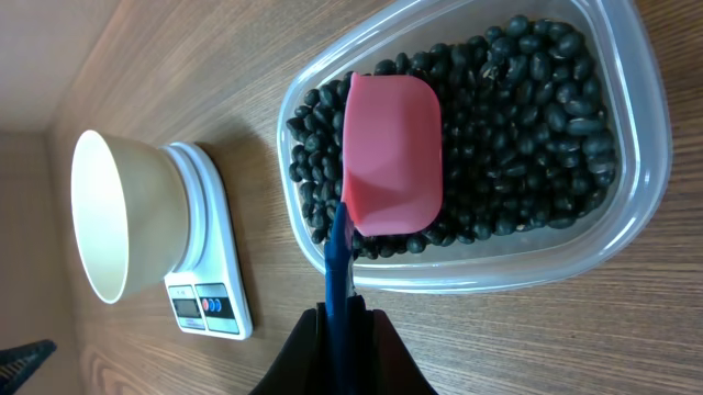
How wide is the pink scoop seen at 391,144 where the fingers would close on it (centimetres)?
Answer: About 4.0 cm
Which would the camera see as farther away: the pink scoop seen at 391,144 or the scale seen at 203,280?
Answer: The scale
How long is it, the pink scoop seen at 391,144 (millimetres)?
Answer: About 65 mm
